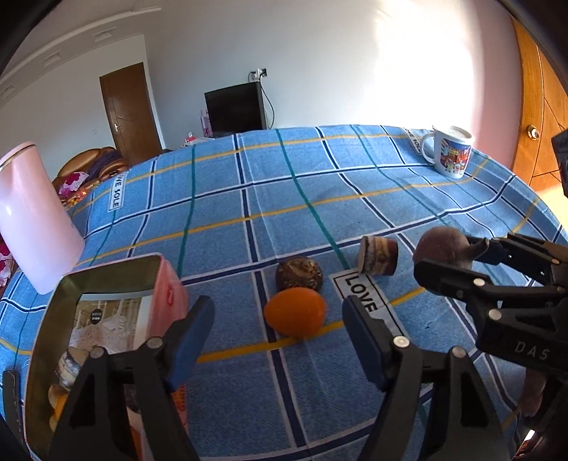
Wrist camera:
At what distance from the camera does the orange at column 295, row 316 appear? approx. 13.1 cm
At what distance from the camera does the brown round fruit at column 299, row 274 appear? approx. 16.1 cm
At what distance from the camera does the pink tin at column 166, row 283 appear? approx. 14.1 cm
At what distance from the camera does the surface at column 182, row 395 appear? approx. 10.7 cm
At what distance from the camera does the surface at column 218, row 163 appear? approx. 33.1 cm
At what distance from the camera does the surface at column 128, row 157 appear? approx. 313.6 cm
